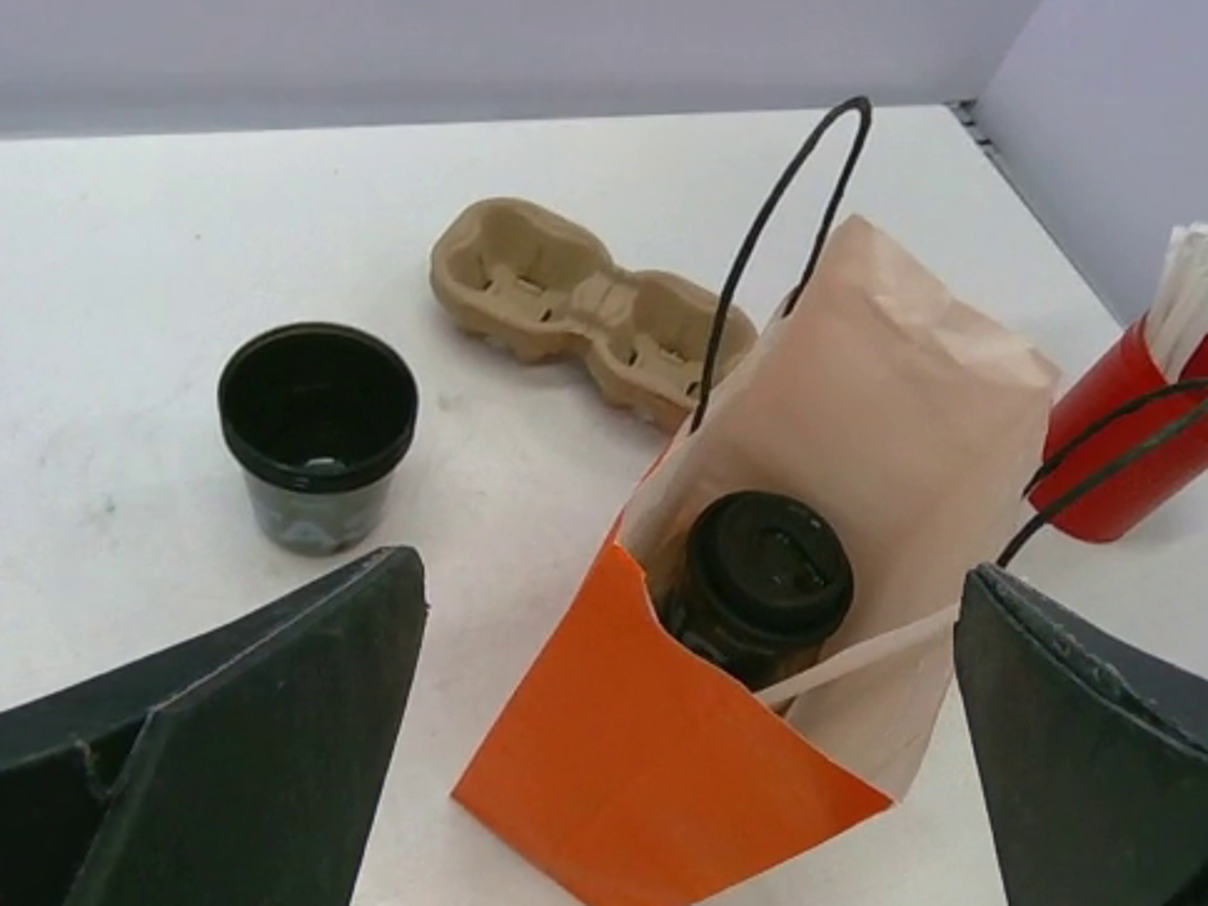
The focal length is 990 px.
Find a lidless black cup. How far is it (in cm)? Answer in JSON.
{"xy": [315, 393], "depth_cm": 50.9}
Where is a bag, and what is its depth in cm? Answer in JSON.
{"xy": [655, 784], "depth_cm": 34.3}
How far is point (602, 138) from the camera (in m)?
0.810
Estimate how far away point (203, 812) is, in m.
0.088
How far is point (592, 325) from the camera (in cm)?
61.7
